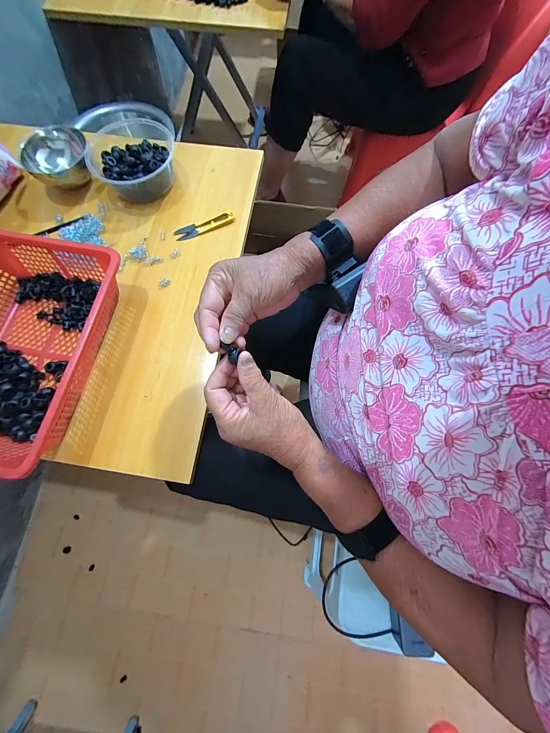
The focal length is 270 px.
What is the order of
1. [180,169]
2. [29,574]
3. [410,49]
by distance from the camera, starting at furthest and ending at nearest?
1. [29,574]
2. [410,49]
3. [180,169]

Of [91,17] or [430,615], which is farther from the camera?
[91,17]

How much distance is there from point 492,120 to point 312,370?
0.266 metres

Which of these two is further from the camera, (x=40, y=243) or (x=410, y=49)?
(x=410, y=49)

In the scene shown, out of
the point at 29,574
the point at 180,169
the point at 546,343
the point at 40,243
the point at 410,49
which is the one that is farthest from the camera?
the point at 29,574

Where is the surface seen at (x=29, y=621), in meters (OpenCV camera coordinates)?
(-0.655, 0.679, 0.713)

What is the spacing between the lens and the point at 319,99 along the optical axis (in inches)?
28.63

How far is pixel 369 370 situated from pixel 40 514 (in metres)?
1.015

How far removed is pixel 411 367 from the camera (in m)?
0.208

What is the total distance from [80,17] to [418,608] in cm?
122.2

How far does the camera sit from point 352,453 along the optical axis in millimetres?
296

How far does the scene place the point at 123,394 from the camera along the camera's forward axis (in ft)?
1.249

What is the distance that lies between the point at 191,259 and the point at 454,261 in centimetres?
39.1

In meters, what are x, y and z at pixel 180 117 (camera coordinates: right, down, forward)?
(-0.437, -1.154, 1.240)

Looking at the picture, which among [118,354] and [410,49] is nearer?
[118,354]

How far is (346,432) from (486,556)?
0.487 feet

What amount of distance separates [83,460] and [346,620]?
54.5 cm

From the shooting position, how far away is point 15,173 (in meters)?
0.468

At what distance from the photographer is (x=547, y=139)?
0.495 feet

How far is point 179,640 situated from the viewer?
0.712 metres

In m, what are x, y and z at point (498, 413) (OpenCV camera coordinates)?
(0.127, 0.026, 0.152)

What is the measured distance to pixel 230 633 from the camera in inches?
28.03

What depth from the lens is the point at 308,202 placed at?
108.3cm
